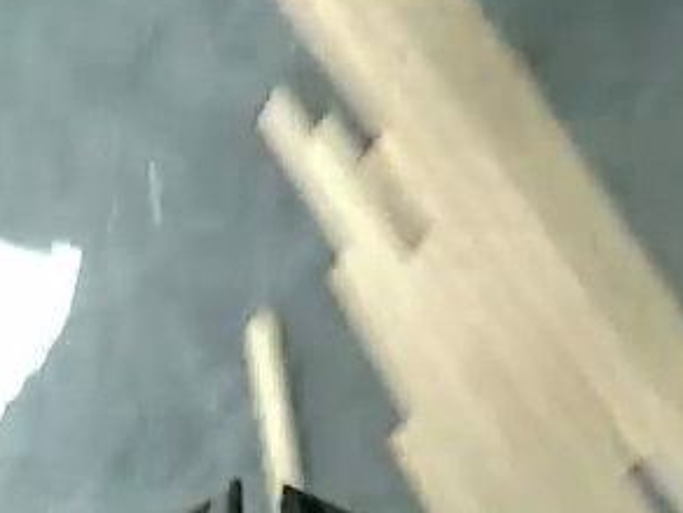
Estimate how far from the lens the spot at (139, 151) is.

0.21 m

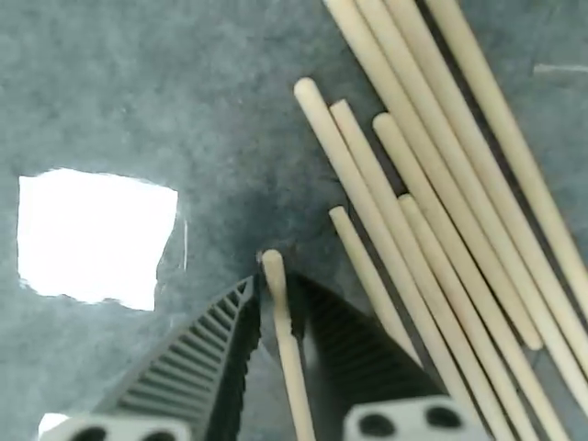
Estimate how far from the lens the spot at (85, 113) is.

0.10 m

